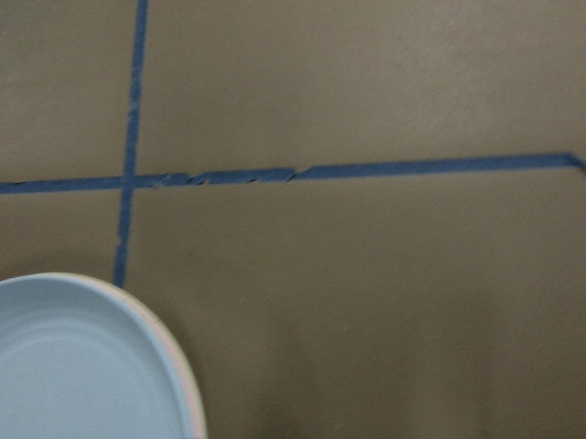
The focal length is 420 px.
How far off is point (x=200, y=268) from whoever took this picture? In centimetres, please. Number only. 29.9
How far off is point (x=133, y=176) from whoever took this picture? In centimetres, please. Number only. 32.2
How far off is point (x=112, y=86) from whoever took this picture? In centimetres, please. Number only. 34.1
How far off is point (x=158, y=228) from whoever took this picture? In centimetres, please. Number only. 31.1
